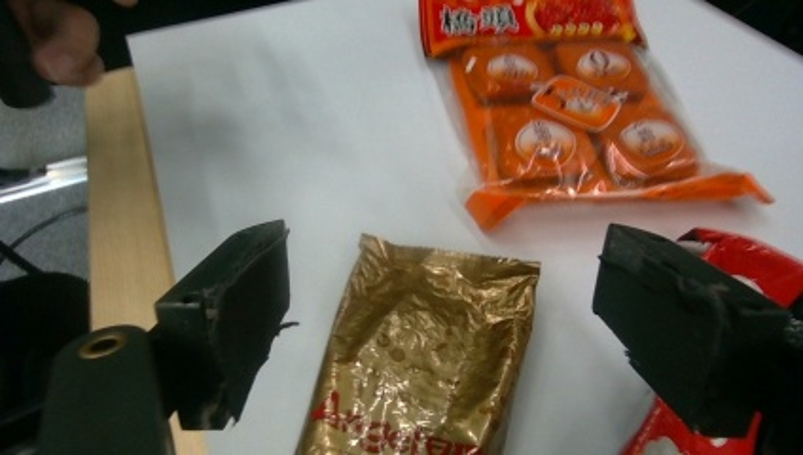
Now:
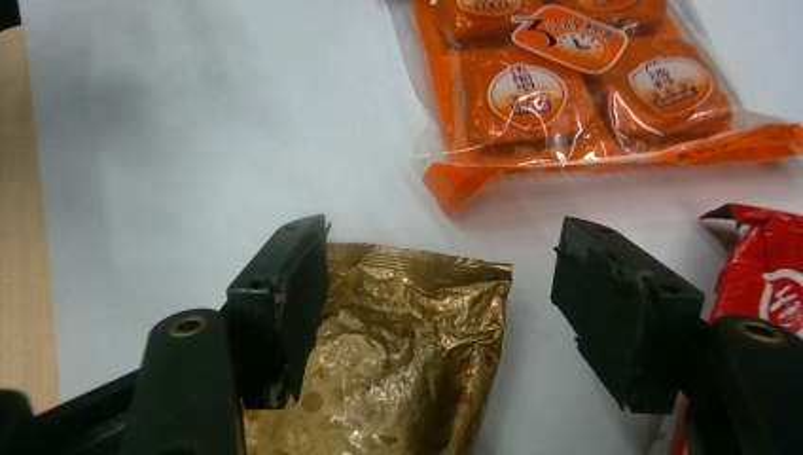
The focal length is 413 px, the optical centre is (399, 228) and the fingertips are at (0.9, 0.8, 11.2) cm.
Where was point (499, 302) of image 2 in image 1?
[530, 290]
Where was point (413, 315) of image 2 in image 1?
[465, 300]
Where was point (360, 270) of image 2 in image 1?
[423, 267]
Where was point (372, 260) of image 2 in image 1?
[431, 260]
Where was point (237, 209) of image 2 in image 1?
[318, 222]
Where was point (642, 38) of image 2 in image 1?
[631, 105]
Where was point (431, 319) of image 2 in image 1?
[479, 303]
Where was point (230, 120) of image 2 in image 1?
[307, 152]
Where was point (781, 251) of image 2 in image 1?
[732, 261]
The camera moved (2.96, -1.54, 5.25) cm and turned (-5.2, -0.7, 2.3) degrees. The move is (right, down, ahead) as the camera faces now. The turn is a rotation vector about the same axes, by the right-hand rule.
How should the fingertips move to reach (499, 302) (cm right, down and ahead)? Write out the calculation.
Same point in image 1: (530, 290)
Lens distortion: small
With the camera's turn undone = (530, 290) rotated by (5.2, 0.7, -2.3) degrees = (536, 247)
Parallax in y = 247 - 302 = -55 px
Pixels from centre = 247 - 228 = 19 px
Depth = (focal length × move down - pixels from centre × move ahead) / parallax = (413 × (-1.54) - 19 × 5.25) / (-55) = (-636.02 - 99.75) / (-55) = -735.77 / (-55) = 13.4 cm
Right of the camera = (x - centre x) × depth / focal length = (499 - 399) × 13.4 / 413 = 3.2 cm
Down from the camera = (y - centre y) × depth / focal length = (302 - 228) × 13.4 / 413 = 2.4 cm
From the fingertips = (right, down, depth) - fingertips = (3.2, 2.4, 13.4) - (0.9, 0.8, 11.2) = (2.3, 1.6, 2.2) cm
Between the fingers? no
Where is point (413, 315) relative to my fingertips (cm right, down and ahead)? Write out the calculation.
Same point in image 1: (465, 300)
Lens distortion: small
With the camera's turn undone = (465, 300) rotated by (5.2, 0.7, -2.3) degrees = (471, 259)
Parallax in x = 471 - 413 = 58 px
Pixels from centre = 471 - 399 = 72 px
Depth = (focal length × move right - pixels from centre × move ahead) / parallax = (413 × 2.96 - 72 × 5.25) / 58 = (1222.48 - 378) / 58 = 844.48 / 58 = 14.6 cm
Right of the camera = (x - centre x) × depth / focal length = (413 - 399) × 14.6 / 413 = 0.5 cm
Down from the camera = (y - centre y) × depth / focal length = (315 - 228) × 14.6 / 413 = 3.1 cm
From the fingertips = (right, down, depth) - fingertips = (0.5, 3.1, 14.6) - (0.9, 0.8, 11.2) = (-0.4, 2.3, 3.4) cm
Between the fingers? no
